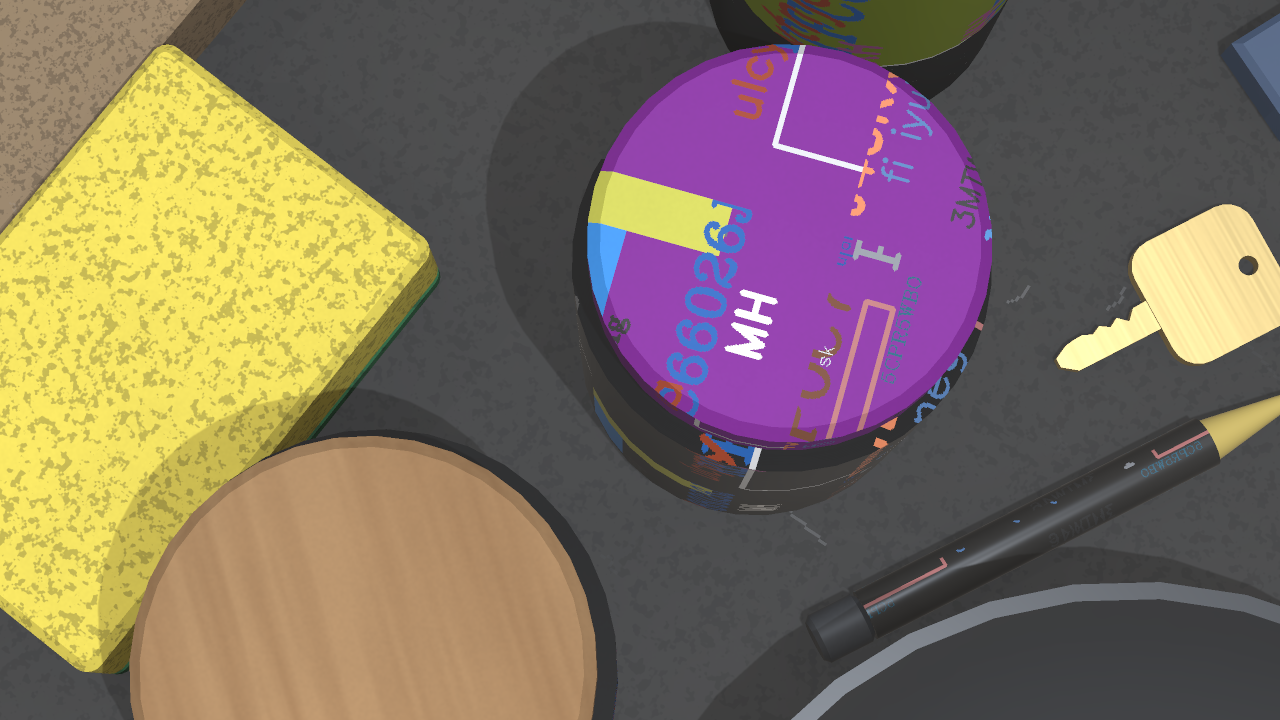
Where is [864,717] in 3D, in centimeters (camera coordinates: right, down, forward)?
(4.0, 6.4, 42.8)

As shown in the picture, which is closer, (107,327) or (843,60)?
(843,60)

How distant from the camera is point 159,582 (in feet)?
1.224

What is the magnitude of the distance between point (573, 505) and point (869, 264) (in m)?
0.124

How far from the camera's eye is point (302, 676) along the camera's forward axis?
0.371 m

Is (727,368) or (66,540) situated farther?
(66,540)

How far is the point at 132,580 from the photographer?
438mm

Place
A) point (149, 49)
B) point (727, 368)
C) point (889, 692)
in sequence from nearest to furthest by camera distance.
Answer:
point (727, 368) → point (889, 692) → point (149, 49)

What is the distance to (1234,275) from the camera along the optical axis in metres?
0.475

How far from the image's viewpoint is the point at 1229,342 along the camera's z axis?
473 mm

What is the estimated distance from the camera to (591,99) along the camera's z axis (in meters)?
0.483

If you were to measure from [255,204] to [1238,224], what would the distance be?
0.194 m

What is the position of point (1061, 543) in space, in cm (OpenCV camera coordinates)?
(8.2, 3.6, 46.3)

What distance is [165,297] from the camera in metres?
0.445

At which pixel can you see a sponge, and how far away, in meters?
(173, 338), 0.444 meters

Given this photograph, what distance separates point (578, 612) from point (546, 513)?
0.083ft

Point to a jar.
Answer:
(777, 276)

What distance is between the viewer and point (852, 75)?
0.370 metres

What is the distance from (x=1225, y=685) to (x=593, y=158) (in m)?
0.160
